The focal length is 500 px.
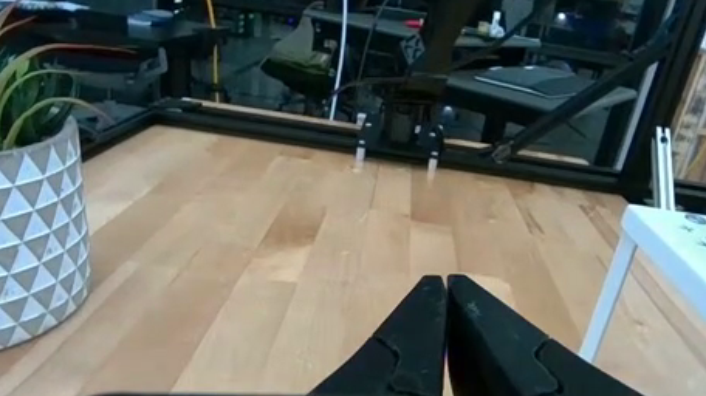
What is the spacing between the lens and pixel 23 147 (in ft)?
0.961

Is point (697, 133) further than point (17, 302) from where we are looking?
Yes

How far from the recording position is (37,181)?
304 millimetres

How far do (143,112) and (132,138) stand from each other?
0.254ft

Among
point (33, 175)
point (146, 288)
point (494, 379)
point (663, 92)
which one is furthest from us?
point (663, 92)

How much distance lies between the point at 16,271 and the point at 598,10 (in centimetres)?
367.0

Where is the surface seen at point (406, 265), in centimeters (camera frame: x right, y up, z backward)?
(5.2, -6.5, -47.8)

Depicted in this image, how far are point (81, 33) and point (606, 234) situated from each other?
2.005 m

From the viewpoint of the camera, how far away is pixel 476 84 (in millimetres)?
1124

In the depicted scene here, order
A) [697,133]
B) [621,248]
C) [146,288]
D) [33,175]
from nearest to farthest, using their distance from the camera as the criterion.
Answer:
1. [621,248]
2. [33,175]
3. [146,288]
4. [697,133]

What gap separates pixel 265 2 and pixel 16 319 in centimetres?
328.1

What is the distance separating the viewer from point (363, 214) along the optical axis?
573 mm

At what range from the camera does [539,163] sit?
30.81 inches

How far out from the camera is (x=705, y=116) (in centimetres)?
316.3

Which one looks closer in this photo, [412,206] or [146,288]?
[146,288]

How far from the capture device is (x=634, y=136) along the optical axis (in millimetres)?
720

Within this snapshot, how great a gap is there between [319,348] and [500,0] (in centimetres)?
136.7

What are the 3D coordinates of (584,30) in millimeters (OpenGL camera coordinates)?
(1556, 1128, -3258)

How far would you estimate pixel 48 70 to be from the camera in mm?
311

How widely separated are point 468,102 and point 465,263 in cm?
70.4

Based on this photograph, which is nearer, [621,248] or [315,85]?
[621,248]

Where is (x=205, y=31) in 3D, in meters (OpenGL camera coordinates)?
(-0.645, 0.733, -2.284)

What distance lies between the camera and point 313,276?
442 millimetres
